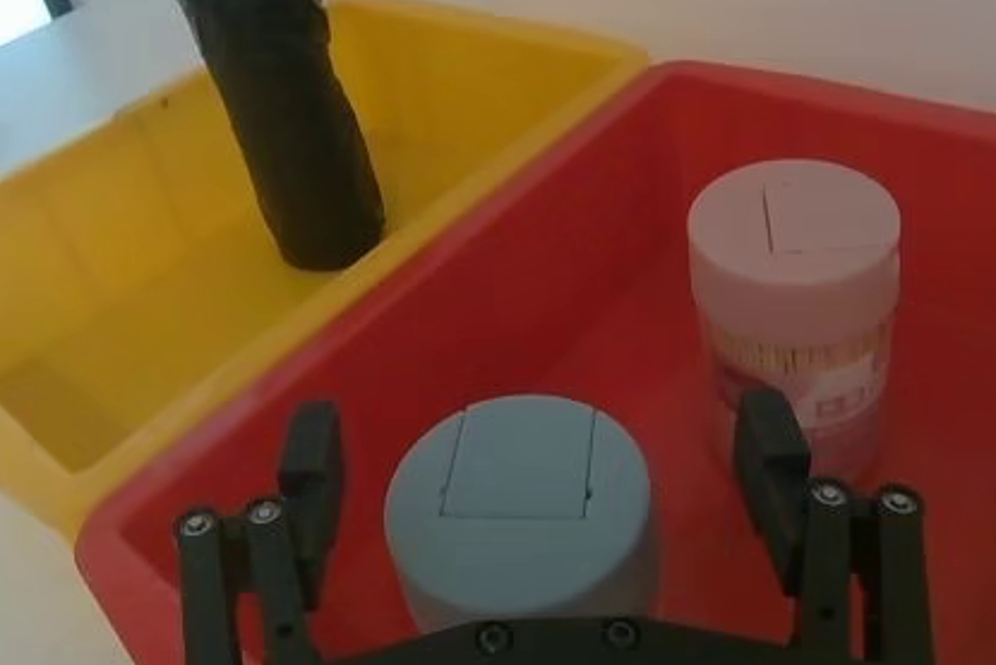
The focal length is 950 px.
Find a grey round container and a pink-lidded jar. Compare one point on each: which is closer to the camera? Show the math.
Grey round container: at (517, 502), depth: about 17.2 cm
Pink-lidded jar: at (798, 282), depth: about 21.1 cm
Compare the depths: 17.2 < 21.1
Closer: grey round container
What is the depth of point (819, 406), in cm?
23.2
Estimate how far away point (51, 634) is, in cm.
26.4
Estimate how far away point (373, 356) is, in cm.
24.9
